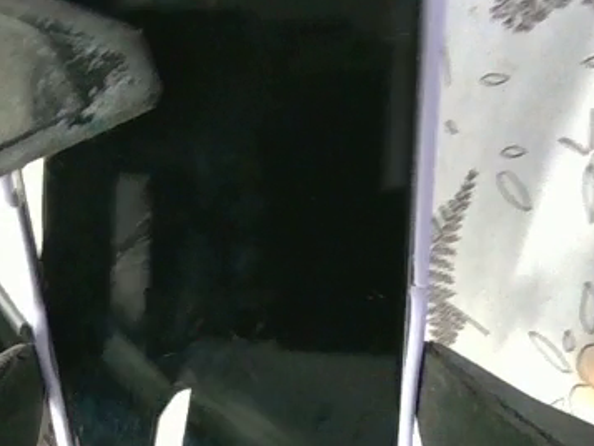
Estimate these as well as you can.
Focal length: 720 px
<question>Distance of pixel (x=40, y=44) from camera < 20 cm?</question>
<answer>yes</answer>
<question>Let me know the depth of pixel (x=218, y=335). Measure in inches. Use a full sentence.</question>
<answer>Pixel (x=218, y=335) lies at roughly 5.1 in from the camera.</answer>
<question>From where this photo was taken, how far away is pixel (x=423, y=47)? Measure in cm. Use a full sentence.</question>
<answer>Looking through the camera, pixel (x=423, y=47) is about 11.5 cm away.</answer>
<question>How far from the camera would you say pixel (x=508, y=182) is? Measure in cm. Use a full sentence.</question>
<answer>The z-distance from the camera to pixel (x=508, y=182) is 15.8 cm.</answer>
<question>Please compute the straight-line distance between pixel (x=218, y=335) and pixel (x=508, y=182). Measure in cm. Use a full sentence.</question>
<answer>The vector from pixel (x=218, y=335) to pixel (x=508, y=182) has a length of 7.1 cm.</answer>
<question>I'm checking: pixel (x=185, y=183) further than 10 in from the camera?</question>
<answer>no</answer>
